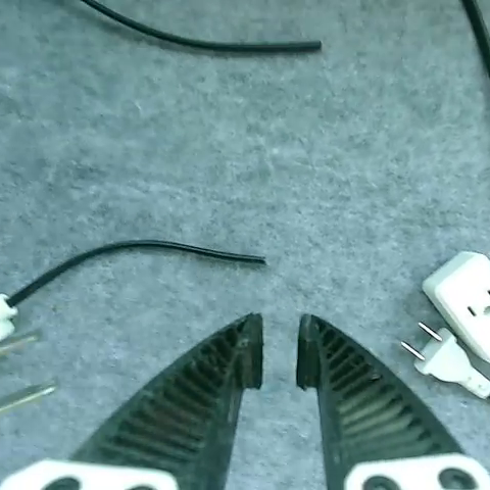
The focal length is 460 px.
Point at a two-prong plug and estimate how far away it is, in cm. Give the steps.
Position in the image: (442, 359)
Edges: (432, 376), (464, 351)
Size in pixels = sqrt((464 - 432)**2 + (376 - 351)**2) = 41 px
Physical size ~ 1.9 cm
Depth = focal length * physical size / size in pixels = 460 * 1.9 / 41 = 21.3 cm
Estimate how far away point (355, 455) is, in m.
0.080
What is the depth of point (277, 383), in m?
0.230
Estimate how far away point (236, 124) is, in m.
0.226
